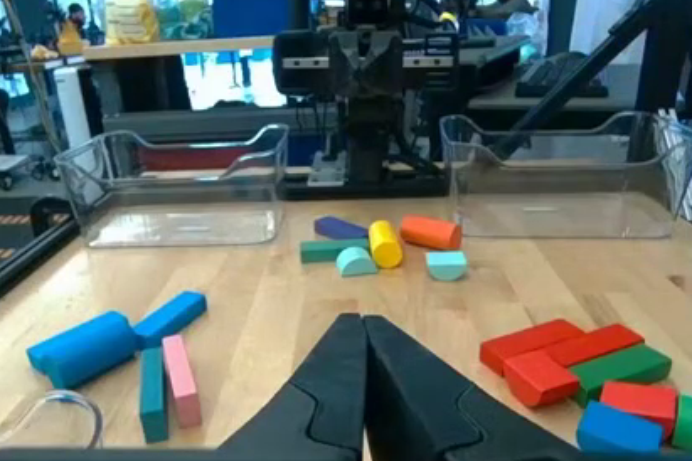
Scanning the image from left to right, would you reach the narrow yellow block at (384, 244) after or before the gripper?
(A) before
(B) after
B
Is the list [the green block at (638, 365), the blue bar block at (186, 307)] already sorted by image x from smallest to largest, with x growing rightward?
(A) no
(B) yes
A
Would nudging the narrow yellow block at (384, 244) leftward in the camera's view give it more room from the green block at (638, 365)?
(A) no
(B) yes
B
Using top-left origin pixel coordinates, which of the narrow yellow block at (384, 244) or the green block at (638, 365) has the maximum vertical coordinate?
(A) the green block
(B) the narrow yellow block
A
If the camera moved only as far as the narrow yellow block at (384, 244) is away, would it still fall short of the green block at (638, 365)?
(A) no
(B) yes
A
